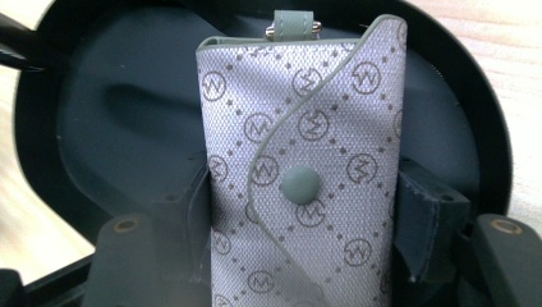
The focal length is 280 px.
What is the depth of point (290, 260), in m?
0.081
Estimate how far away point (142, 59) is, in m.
0.188
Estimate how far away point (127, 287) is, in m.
0.048
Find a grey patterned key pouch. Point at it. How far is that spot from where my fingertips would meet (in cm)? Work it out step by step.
Where the fingertips would meet: at (292, 169), depth: about 11.2 cm
Grey patterned key pouch: at (302, 92), depth: about 7.3 cm
Forward = object depth - fingertip depth = 7.3 - 11.2 = -3.9 cm
Right of the fingertips: about 0.0 cm
Down from the fingertips: about -2.2 cm
Total distance = sqrt(forward^2 + right^2 + down^2) = sqrt((-3.9)^2 + 0.0^2 + (-2.2)^2) = 4.5 cm
